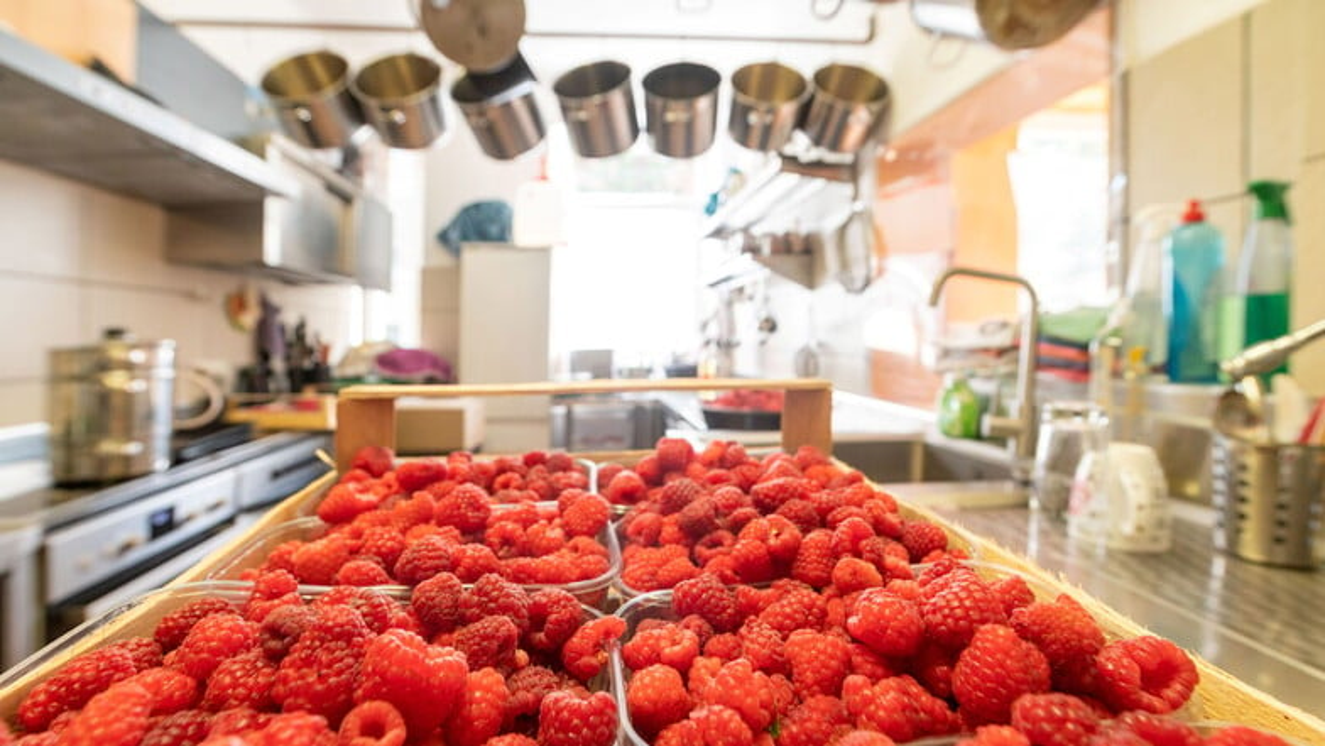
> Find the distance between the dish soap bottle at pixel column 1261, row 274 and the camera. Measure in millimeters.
1023 millimeters
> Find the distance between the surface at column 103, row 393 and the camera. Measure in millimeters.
1358 millimeters
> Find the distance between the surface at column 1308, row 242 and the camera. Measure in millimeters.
1008 millimeters
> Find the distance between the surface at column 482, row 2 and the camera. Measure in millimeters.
1271 millimeters
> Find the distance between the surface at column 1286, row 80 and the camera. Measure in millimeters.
1037 millimeters
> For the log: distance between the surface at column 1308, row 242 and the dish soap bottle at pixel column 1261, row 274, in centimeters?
6.4 centimeters
